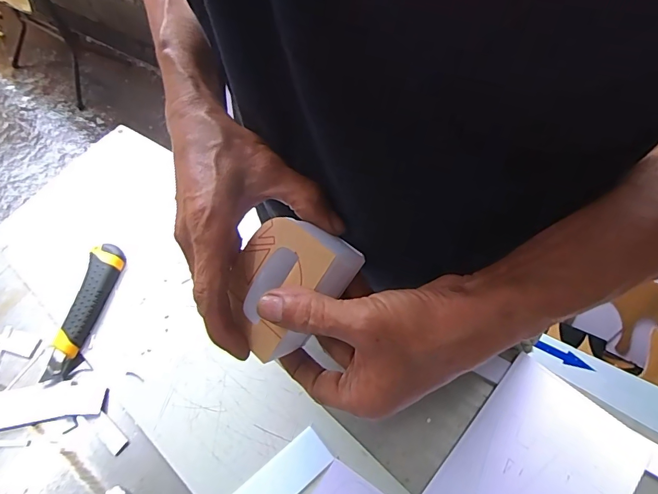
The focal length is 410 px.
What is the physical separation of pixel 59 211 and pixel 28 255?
2.80 inches

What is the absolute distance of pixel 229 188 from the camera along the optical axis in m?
0.245

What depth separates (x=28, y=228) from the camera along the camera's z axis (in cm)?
54.0

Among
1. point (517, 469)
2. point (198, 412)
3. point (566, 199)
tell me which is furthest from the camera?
point (198, 412)

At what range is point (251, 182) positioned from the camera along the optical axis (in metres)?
0.253

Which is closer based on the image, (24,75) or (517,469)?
(517,469)

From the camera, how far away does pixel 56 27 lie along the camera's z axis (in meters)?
1.594

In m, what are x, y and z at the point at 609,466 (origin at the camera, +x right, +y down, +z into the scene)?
(0.262, 0.205, 0.380)

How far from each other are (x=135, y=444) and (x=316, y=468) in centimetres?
18.4

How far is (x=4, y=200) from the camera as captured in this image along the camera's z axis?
1.474 meters

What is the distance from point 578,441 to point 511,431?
62 millimetres

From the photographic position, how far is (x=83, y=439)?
1.356ft

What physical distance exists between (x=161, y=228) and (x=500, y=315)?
0.491 meters

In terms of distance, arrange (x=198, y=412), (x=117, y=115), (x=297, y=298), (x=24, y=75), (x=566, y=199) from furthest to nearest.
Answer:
(x=24, y=75)
(x=117, y=115)
(x=198, y=412)
(x=566, y=199)
(x=297, y=298)

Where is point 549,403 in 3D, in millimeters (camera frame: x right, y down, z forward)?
(219, 156, 403)

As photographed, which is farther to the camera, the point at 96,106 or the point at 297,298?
the point at 96,106

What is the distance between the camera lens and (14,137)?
1658mm

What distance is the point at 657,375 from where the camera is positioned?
1.055m

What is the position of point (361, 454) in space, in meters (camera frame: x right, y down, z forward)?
(0.031, 0.201, 0.395)

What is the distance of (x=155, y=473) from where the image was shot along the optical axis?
1.303ft

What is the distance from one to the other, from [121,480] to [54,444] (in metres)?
0.083

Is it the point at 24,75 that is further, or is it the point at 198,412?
the point at 24,75

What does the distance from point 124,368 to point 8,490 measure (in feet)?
0.479
